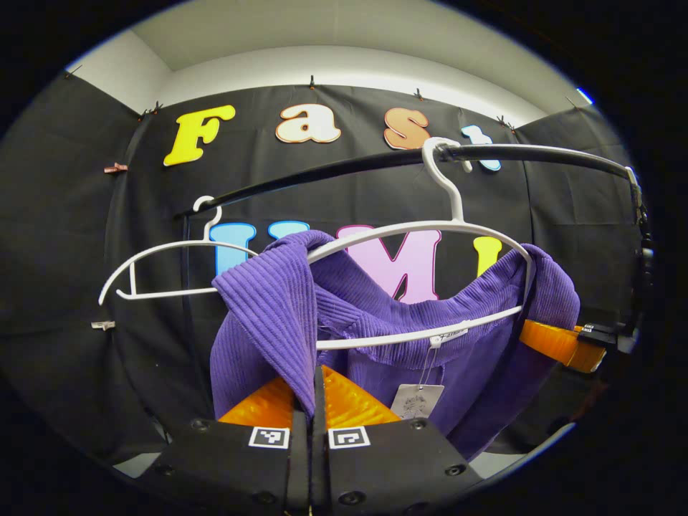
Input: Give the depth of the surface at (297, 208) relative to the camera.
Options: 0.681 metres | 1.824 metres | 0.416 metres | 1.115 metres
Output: 0.681 metres
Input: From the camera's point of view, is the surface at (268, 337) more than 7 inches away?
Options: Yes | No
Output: No
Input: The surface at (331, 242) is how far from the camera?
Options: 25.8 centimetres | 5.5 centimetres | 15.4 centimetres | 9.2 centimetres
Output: 15.4 centimetres
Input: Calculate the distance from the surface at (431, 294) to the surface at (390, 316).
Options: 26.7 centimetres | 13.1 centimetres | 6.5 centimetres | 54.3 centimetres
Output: 54.3 centimetres
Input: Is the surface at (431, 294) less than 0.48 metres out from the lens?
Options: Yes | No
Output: No
